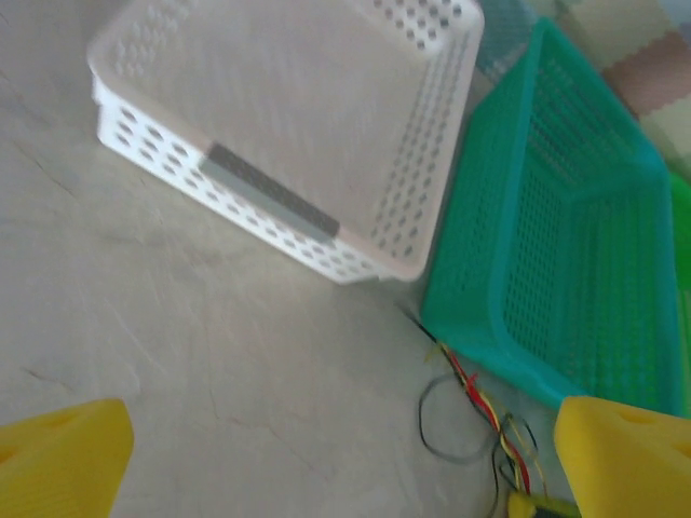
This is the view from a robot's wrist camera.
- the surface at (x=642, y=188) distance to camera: 19.6 in
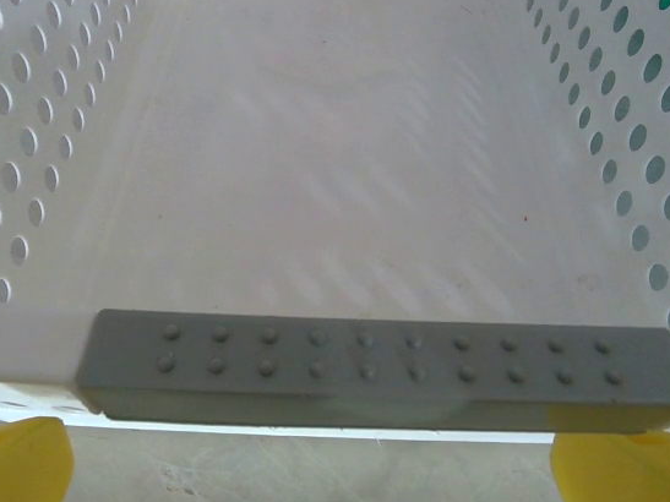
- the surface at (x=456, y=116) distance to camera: 8.5 in
